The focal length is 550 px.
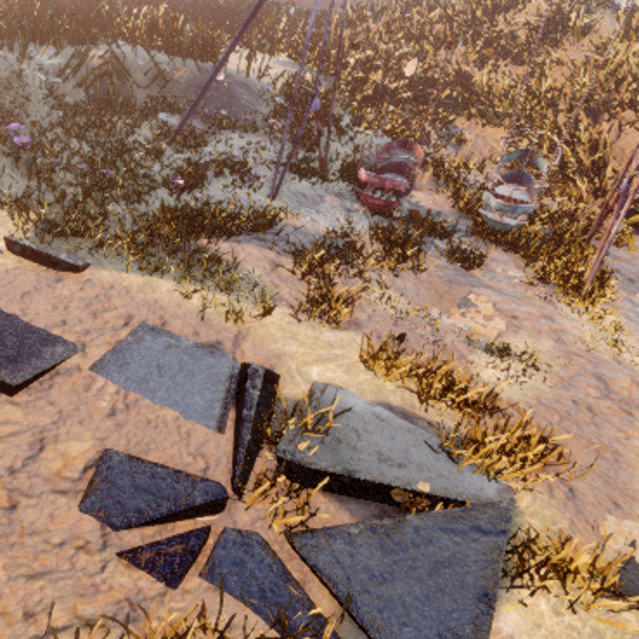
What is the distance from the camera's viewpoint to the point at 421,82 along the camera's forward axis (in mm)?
22614

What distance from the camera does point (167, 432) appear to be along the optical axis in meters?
5.28

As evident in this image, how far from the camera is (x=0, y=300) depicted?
6645 mm

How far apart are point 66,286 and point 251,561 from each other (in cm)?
482

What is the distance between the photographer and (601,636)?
4323 mm

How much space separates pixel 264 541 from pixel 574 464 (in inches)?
133

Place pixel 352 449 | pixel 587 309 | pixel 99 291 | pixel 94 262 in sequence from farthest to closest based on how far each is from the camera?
pixel 587 309 > pixel 94 262 > pixel 99 291 > pixel 352 449

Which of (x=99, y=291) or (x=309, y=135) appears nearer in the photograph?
(x=99, y=291)

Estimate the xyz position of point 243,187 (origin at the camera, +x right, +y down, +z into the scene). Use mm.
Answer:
(-1643, -2679, 11880)

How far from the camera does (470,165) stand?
1709 centimetres

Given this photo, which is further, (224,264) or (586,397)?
(224,264)

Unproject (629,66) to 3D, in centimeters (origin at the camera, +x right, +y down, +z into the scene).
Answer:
(857, -693, 1735)

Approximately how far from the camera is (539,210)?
13.7 meters

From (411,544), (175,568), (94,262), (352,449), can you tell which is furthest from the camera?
(94,262)

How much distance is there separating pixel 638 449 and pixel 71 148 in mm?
11742

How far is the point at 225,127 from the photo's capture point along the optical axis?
15568mm

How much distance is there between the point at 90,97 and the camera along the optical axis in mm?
15513

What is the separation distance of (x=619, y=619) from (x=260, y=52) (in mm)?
21766

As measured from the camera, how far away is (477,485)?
17.6 feet

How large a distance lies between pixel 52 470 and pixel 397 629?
124 inches

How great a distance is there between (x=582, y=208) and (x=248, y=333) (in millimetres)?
10864

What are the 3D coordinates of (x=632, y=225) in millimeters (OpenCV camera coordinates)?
(7630, -2184, 14748)

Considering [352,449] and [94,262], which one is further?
[94,262]
